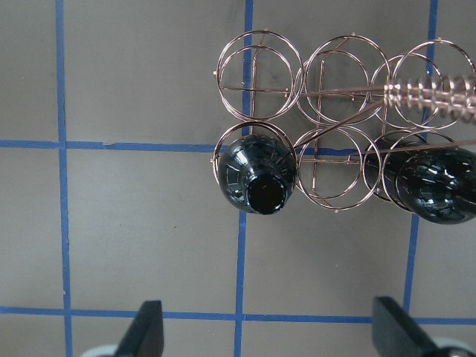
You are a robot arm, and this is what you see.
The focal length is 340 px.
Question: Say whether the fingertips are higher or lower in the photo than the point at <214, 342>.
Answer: The fingertips are higher in the photo.

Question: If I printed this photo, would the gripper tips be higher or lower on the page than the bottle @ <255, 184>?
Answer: In the photo, the gripper tips appear lower than the bottle @ <255, 184>.

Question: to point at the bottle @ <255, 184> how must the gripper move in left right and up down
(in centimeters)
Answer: Just 0.3 cm to the left and 5.1 cm up.

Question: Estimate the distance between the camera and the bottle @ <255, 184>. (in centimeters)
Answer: Close to 20.8 cm.

